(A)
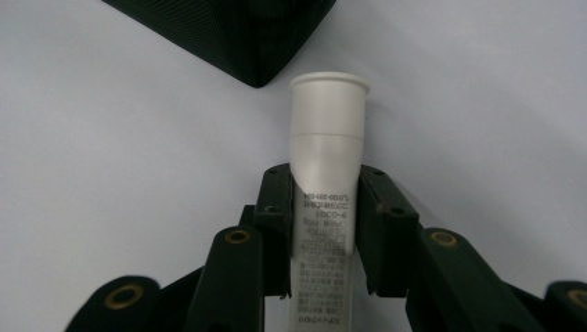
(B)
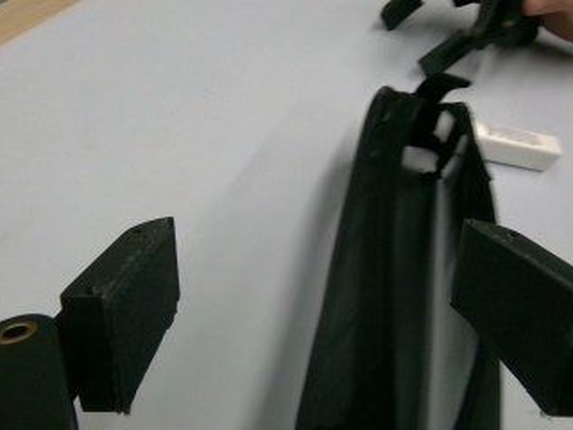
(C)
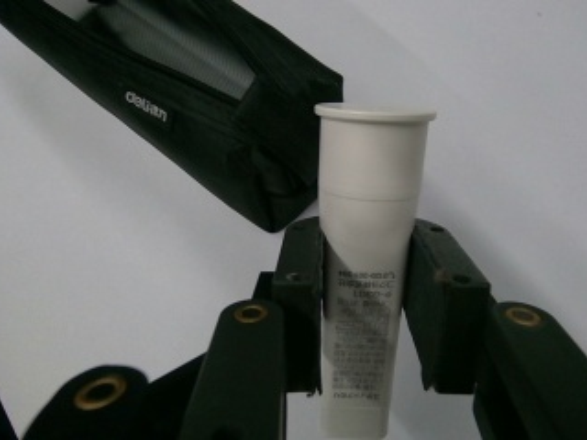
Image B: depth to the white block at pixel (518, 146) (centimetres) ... 26.6
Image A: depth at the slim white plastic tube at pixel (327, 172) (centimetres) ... 8.4
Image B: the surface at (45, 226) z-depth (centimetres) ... 22.5
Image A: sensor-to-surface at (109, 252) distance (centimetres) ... 11.6
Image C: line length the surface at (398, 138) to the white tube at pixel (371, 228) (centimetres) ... 2.1
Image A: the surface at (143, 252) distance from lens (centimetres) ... 11.5
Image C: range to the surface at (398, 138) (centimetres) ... 8.0
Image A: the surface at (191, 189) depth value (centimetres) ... 11.6
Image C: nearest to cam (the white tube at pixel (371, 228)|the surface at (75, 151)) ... white tube at pixel (371, 228)
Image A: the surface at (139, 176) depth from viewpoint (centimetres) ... 11.7
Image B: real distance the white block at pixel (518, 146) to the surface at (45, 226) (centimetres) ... 30.8
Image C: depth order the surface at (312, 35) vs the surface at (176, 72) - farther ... surface at (312, 35)
